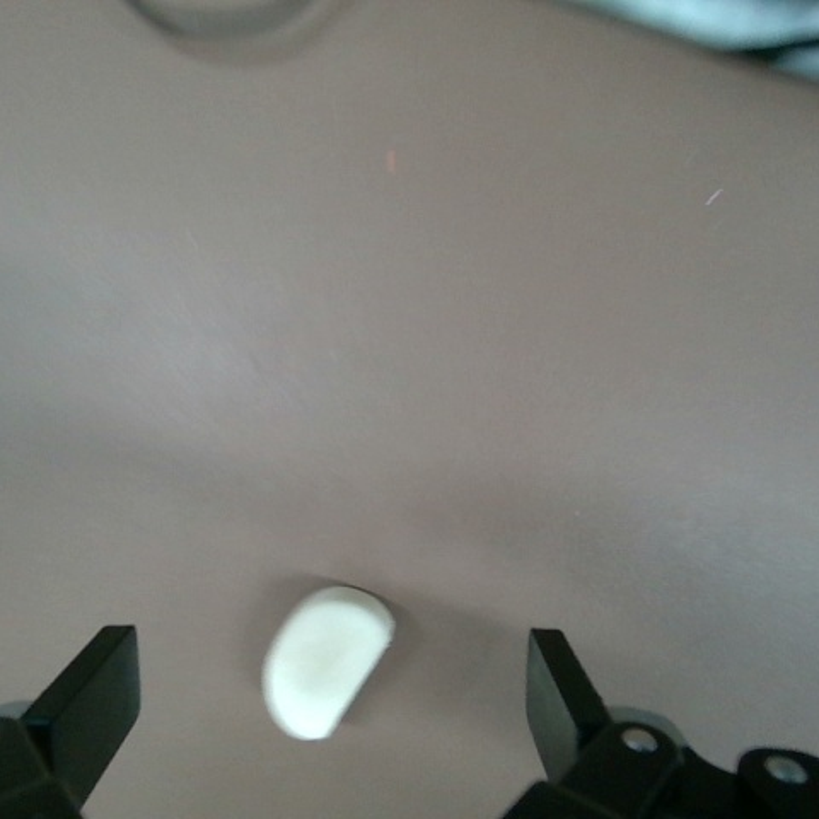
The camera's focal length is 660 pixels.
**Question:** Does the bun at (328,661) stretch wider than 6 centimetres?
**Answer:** no

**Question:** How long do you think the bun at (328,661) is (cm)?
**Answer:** 6.7

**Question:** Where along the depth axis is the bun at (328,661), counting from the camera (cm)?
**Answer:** 28.0

